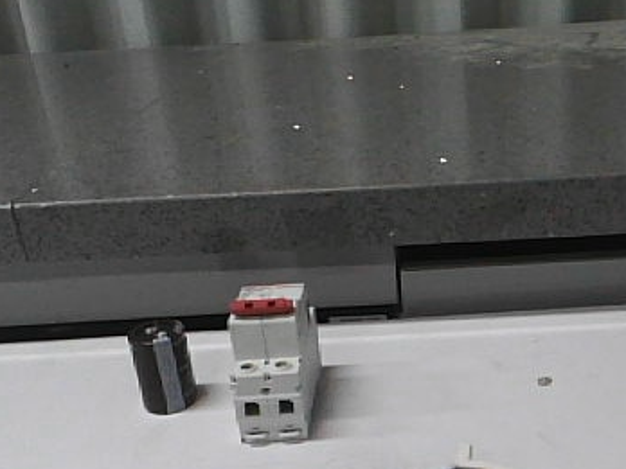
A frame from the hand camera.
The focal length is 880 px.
Question: larger object among the dark cylinder at (159,345) and the breaker at (274,376)?
Answer: breaker

Question: Please tell me the depth of the breaker at (274,376) as seen from the camera. (Unit: inches) Just the number.
Answer: 17.5

